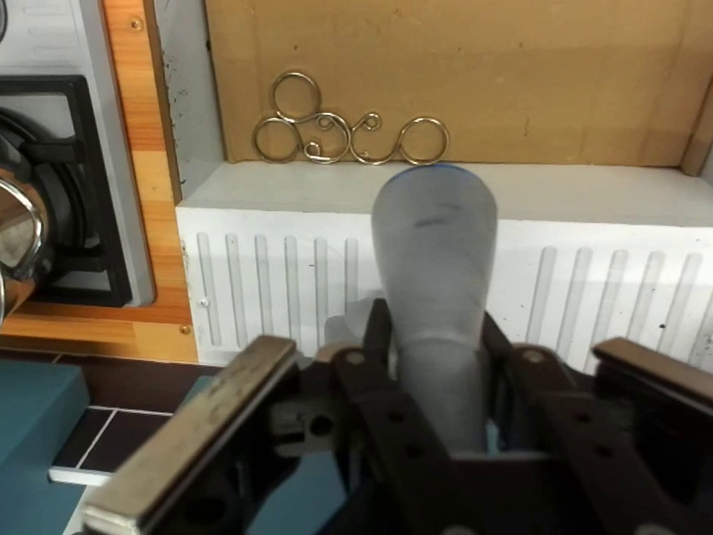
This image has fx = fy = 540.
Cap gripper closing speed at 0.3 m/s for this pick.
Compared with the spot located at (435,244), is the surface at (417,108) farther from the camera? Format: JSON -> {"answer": true}
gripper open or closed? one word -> open
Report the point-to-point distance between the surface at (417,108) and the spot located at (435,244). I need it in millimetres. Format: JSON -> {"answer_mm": 252}
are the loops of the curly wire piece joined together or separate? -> joined together
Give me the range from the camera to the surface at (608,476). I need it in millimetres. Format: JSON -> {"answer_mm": 80}
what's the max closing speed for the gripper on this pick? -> 0.3 m/s
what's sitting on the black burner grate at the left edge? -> a shiny metal pot
